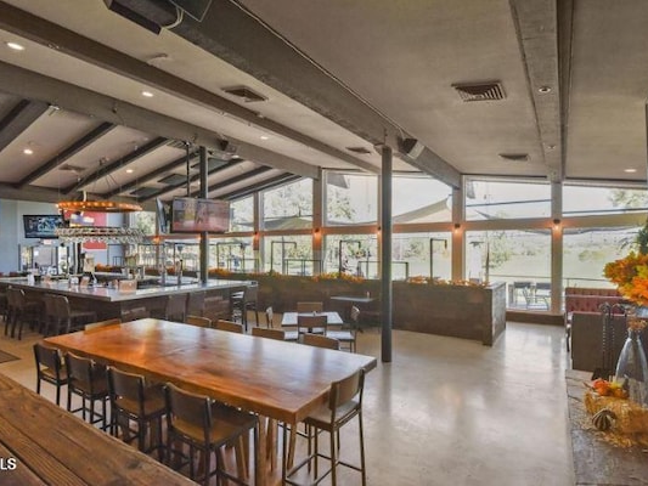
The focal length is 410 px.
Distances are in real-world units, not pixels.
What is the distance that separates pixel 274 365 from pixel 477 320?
540cm

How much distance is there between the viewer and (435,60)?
134 inches

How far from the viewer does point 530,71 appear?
3.13 meters

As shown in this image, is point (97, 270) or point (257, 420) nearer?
point (257, 420)

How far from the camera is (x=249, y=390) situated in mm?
2257

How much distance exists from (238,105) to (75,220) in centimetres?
622

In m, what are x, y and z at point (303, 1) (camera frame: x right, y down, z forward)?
(-0.14, -1.59, 2.68)

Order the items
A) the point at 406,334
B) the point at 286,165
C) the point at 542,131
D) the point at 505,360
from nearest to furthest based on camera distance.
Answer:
the point at 542,131 < the point at 505,360 < the point at 406,334 < the point at 286,165

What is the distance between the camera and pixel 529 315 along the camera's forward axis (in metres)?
9.17

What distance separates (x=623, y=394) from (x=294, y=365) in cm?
213

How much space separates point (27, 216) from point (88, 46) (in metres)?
10.2

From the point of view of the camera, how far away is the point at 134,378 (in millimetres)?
2466

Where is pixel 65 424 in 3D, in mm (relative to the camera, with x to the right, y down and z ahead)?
(-709, 497, 1094)

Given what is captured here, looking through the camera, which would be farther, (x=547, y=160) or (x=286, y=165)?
(x=286, y=165)

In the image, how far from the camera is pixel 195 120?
7799 millimetres

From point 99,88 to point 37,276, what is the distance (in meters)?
4.64

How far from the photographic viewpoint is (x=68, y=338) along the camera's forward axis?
341 centimetres

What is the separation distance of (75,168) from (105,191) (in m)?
2.67

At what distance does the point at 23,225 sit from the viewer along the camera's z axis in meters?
12.7

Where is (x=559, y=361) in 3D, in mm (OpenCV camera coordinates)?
(3383, 1704, 5979)

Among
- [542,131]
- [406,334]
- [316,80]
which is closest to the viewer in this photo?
[316,80]

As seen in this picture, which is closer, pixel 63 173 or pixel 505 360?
pixel 505 360

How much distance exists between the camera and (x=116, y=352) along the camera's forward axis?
2981 mm
